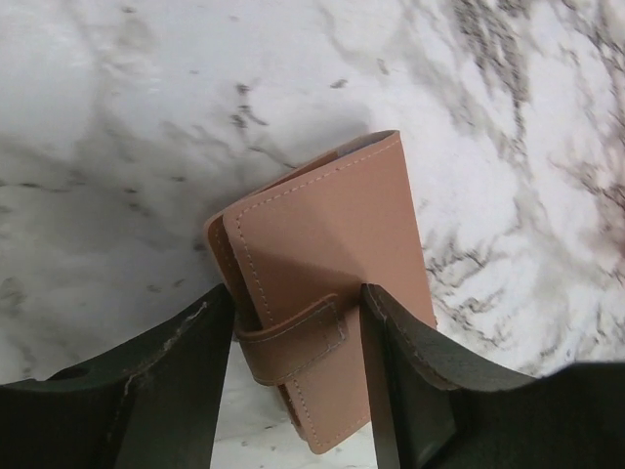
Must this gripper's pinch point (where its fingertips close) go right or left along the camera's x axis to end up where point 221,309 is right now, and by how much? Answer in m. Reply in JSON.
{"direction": "left", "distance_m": 0.022}

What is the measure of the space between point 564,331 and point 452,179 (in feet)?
0.50

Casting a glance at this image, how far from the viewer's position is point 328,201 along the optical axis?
13.7cm

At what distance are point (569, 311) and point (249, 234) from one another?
23.0 cm

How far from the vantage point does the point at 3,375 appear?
12.7 centimetres

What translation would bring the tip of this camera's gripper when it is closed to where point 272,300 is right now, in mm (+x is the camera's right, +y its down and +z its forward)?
(-8, 0, -14)

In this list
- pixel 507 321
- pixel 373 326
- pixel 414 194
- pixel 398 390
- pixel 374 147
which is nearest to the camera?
pixel 398 390

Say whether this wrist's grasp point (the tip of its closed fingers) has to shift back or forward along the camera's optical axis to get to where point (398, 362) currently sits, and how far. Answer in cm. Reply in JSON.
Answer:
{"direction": "back", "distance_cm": 6.3}

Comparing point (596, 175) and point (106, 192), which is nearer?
point (106, 192)

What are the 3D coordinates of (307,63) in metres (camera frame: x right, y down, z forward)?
(-0.002, -0.058, 0.144)

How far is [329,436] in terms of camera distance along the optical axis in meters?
0.16

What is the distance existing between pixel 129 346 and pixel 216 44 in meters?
0.09

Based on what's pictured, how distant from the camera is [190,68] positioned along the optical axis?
5.04 inches

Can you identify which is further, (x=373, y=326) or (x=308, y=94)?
(x=308, y=94)

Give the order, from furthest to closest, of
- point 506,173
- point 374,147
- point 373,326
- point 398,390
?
point 506,173 → point 374,147 → point 373,326 → point 398,390

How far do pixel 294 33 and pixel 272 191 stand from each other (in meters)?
0.05

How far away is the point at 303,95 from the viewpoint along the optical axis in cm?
14.6

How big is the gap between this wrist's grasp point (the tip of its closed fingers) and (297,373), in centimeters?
2.7

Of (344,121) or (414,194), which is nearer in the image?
(344,121)

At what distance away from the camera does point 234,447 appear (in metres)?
0.17

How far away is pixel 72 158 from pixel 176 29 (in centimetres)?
4.8

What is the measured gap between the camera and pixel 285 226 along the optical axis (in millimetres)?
132

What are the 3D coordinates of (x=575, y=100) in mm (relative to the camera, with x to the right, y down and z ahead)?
(133, -68, 210)

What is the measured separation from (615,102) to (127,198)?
0.815 ft

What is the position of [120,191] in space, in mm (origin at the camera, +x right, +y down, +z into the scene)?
(-58, -13, 128)

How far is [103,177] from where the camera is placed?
12.5 centimetres

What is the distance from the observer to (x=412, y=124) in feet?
0.56
